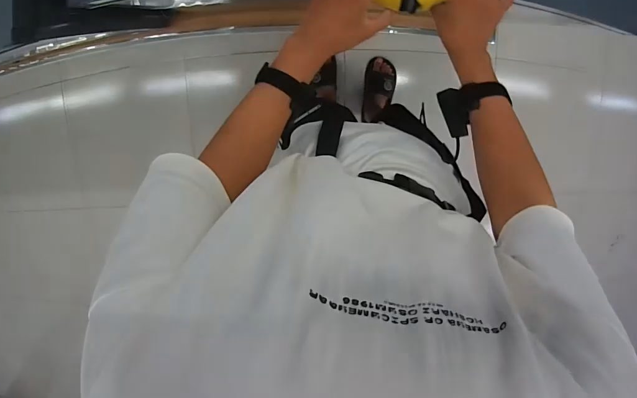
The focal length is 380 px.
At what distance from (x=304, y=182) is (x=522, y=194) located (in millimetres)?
234

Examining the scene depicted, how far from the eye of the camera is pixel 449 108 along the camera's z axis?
49.6 cm

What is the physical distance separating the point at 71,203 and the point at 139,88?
65.7 centimetres

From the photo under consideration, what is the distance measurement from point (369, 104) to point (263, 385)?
132.5 centimetres

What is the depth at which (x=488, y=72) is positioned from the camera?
1.474 feet

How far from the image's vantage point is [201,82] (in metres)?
1.366

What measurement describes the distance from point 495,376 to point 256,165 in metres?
0.312

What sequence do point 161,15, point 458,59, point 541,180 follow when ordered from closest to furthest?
point 541,180 → point 458,59 → point 161,15

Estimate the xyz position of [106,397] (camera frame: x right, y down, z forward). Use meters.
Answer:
(-0.114, 0.103, 0.159)

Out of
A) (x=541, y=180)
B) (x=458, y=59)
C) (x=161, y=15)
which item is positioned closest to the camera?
(x=541, y=180)

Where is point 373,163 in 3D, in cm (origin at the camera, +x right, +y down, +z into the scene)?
(6.7, -4.4, 46.8)

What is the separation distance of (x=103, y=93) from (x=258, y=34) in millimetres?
684

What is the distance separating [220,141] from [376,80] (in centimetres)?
105.3

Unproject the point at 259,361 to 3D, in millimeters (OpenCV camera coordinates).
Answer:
(-32, 85, 187)

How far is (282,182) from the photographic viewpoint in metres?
0.360

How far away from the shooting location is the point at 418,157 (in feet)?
1.625

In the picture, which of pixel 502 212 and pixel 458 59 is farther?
pixel 458 59

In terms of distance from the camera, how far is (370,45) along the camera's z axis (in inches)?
52.15

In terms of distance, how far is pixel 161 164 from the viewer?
1.137 ft

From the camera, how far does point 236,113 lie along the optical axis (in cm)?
41.4

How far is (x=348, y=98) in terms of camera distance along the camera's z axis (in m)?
1.367
